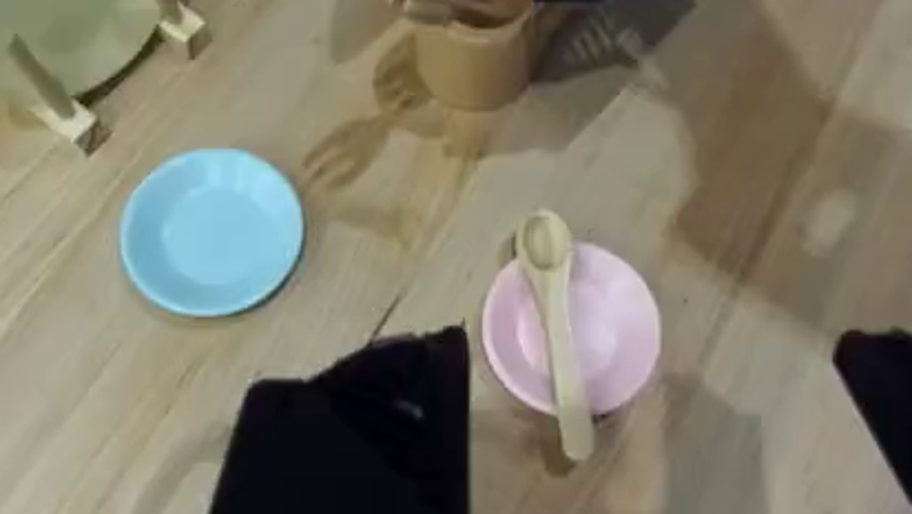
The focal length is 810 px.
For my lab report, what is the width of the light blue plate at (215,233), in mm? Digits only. 80
